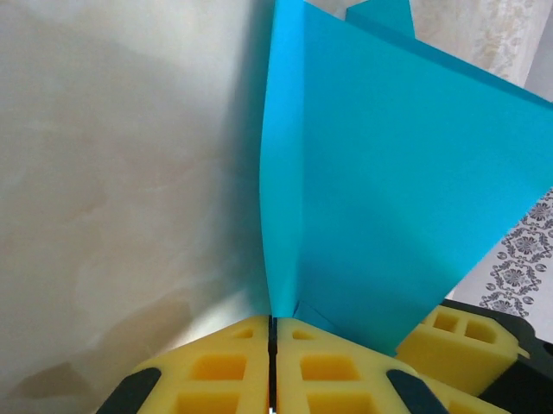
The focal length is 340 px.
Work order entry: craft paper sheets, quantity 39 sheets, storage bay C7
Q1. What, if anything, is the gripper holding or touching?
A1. The gripper's fingers are pinching a folded piece of bright blue paper.

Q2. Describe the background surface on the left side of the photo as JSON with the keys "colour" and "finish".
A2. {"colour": "beige", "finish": "shiny"}

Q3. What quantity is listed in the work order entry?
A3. 39 sheets

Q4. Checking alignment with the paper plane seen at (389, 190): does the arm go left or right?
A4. right

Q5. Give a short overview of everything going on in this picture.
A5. A yellow and black gripper reaches in from the bottom of the view, with a folded sheet of vivid blue paper at its fingertips. Behind it is a glossy beige surface with soft shadows, and a white area with a dark floral pattern shows on the right.

